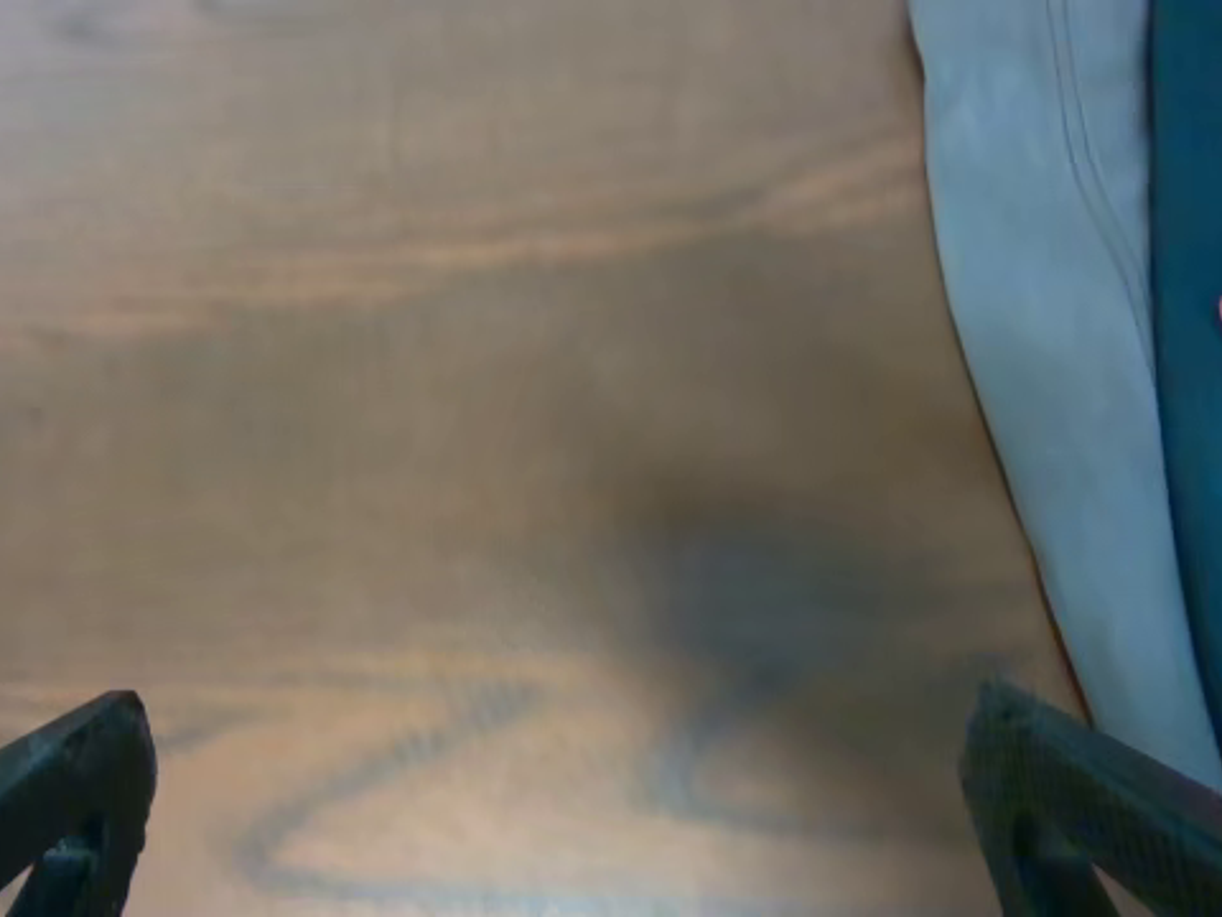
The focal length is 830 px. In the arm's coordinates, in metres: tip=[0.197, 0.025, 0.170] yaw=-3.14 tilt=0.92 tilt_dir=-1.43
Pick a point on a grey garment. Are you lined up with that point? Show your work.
Grey garment: pixel (1034, 62)
Going straight down, the gripper lands at: (657, 839)
Error right in the image ≈ 0.171 m
Error up in the image ≈ 0.287 m
Image right, in the arm's axes = (cos(yaw), sin(yaw)) = (cos(-3.14), sin(-3.14)) = (-1.000, -0.002)
Image up, in the arm's axes = (-sin(yaw), cos(yaw)) = (0.002, -1.000)
Move = error right × image right + error up × image up = 0.171 × (-1.000, -0.002) + 0.287 × (0.002, -1.000) = (-0.170, -0.287) m
Goal = tip + move = (0.197, 0.025) + (-0.170, -0.287) = (0.027, -0.262) m
Length of the move = √((-0.170)² + (-0.287)²) = 0.334 m
Lined up (within 0.02 m)? 0.334 ≥ 0.02, so no
